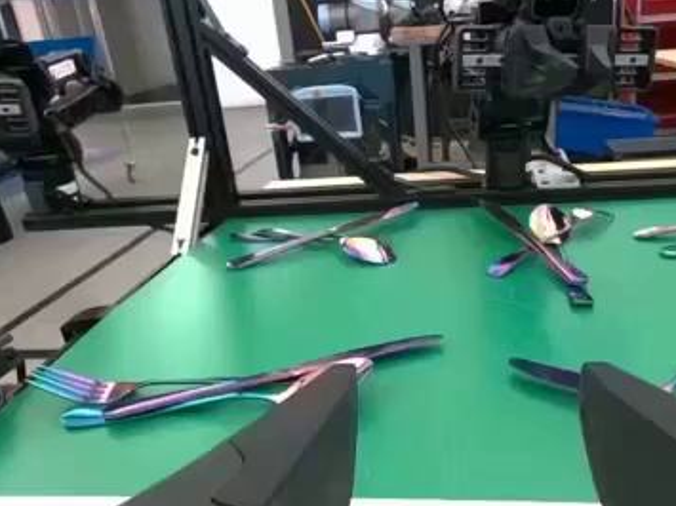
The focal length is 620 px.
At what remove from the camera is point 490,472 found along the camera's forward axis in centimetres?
30.8

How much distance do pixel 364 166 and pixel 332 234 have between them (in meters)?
0.111

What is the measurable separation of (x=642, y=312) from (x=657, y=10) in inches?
157.53

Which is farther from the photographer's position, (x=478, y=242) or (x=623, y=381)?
(x=478, y=242)

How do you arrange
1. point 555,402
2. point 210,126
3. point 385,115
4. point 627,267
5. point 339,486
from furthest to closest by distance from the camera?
point 385,115
point 210,126
point 627,267
point 555,402
point 339,486

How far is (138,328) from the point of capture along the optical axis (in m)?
0.530

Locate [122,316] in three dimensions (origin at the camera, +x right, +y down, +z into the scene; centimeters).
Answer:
(-18.5, 5.6, 55.8)

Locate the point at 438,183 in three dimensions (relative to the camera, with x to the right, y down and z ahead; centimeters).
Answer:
(13.1, -8.8, 78.3)

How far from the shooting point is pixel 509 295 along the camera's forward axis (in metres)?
0.498

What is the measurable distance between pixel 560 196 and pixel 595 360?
0.353 meters

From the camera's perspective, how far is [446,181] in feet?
2.570

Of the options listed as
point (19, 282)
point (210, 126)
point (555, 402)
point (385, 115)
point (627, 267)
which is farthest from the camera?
point (19, 282)

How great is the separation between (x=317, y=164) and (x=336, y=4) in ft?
2.314

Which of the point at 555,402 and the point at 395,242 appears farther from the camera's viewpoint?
the point at 395,242

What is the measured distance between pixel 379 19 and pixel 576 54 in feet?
7.687

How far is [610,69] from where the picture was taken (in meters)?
0.516

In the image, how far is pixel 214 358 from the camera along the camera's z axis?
18.27 inches

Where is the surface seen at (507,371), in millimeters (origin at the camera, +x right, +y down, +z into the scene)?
(112, 78, 394)

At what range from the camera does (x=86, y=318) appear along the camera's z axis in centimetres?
56.2

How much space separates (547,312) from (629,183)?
31.6 centimetres

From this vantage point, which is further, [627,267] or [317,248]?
[317,248]

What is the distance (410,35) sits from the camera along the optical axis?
8.471ft

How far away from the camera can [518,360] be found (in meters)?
0.395
